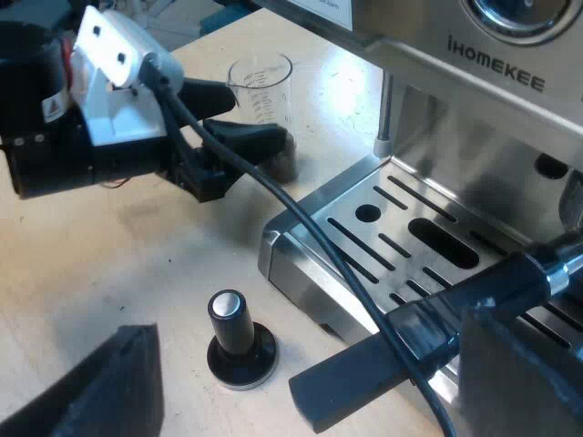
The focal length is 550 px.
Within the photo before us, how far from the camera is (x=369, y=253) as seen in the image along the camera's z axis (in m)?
0.388

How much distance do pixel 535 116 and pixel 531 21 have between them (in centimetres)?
3.2

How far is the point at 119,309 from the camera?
1.452ft

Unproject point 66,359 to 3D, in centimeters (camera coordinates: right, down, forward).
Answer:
(-17.4, 9.7, 41.7)

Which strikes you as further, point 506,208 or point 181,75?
point 506,208

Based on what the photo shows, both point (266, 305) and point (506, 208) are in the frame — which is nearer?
point (506, 208)

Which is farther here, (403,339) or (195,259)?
(195,259)

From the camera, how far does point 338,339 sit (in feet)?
1.335

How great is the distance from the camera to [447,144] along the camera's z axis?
0.389 metres

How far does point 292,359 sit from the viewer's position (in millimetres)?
400

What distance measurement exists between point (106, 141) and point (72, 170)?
2.9 centimetres

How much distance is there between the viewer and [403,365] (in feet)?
0.721

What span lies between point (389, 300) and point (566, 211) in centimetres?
13.3

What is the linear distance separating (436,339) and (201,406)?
21.6cm

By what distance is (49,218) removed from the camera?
0.518 meters

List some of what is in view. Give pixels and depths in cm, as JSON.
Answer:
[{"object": "black-knobbed tamper", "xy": [239, 341], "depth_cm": 36.7}]

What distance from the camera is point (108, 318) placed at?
1.437ft

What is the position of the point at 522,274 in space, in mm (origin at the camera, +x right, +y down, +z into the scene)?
(94, 19, 237)
